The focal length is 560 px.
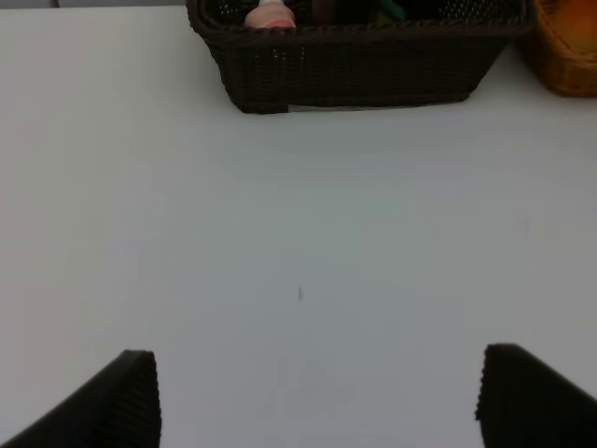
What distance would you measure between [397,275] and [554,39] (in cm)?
30.2

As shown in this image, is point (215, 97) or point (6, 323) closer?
point (6, 323)

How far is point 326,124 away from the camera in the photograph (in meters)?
0.563

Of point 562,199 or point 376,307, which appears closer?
point 376,307

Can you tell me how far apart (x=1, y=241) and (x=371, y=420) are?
31.6 cm

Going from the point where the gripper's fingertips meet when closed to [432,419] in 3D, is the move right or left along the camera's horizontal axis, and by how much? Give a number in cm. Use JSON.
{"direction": "right", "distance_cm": 8.4}

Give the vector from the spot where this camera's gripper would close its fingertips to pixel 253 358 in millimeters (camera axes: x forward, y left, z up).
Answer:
(282, 40, -64)

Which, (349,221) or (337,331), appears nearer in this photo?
(337,331)

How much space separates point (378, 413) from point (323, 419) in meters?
0.038

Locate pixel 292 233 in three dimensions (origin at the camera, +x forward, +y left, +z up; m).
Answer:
(0.477, 0.010, -0.006)

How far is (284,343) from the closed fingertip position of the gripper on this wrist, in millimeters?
297

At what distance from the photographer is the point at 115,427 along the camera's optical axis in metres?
0.099

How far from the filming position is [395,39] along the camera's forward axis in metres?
0.468

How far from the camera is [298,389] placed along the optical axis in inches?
15.51

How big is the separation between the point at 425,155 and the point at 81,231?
0.318 meters

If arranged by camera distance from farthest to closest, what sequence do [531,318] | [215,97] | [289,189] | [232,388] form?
[215,97] → [289,189] → [531,318] → [232,388]

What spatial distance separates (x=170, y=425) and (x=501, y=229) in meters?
0.314

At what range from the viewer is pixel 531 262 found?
1.563ft

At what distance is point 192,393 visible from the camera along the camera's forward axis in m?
0.387

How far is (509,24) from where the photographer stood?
0.475 m

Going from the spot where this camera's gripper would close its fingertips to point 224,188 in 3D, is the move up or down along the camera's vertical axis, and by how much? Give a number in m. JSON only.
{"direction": "up", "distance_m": 0.065}

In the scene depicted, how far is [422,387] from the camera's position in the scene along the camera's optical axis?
15.79 inches

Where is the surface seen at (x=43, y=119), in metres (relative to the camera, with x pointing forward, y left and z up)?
(0.538, 0.245, 0.101)

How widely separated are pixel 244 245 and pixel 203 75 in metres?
0.224

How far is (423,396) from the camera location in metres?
0.398

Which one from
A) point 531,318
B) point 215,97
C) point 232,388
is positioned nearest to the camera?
point 232,388

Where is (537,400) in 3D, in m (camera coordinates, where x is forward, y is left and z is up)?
(0.095, -0.039, -0.029)
